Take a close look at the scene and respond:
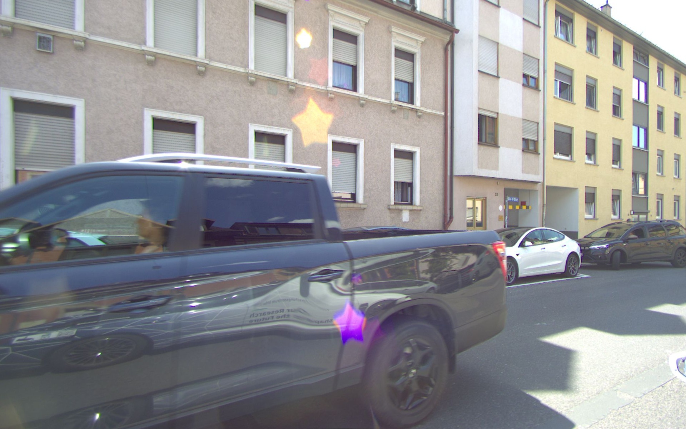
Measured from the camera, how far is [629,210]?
2129 centimetres

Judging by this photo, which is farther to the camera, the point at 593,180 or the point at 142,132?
the point at 593,180

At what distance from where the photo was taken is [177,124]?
8.65 metres

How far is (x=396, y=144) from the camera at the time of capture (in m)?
11.9

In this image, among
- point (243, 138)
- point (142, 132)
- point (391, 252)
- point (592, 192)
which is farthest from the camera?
point (592, 192)

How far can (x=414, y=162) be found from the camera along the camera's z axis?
487 inches

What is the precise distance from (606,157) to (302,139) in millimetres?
18519

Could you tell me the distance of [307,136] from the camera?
10242mm

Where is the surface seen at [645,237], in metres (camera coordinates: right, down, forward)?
(10.69, 0.71, 12.53)

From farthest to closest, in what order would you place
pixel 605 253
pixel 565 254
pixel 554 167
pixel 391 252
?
1. pixel 554 167
2. pixel 605 253
3. pixel 565 254
4. pixel 391 252

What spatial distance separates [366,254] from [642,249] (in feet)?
47.2

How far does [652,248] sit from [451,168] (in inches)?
296

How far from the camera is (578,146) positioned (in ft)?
59.3

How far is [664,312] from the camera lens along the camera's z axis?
5.82 meters

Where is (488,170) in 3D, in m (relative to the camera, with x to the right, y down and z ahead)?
(5.54, -1.72, 13.61)

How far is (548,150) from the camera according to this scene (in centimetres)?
1660

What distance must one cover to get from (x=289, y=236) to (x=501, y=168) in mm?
13654

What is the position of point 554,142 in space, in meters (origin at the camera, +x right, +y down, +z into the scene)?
(10.31, -3.53, 17.38)

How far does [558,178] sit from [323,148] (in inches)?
508

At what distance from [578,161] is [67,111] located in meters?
20.7

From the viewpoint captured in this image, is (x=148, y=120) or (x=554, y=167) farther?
(x=554, y=167)

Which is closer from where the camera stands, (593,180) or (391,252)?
(391,252)

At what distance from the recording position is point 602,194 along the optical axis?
1946 centimetres
